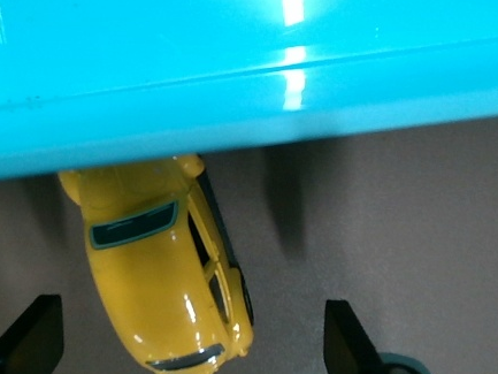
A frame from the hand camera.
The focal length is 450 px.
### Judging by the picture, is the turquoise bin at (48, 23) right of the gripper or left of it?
left

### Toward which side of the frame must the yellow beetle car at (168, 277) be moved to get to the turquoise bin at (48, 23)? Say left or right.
left

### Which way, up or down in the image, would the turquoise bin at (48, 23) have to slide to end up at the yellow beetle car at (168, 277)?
down

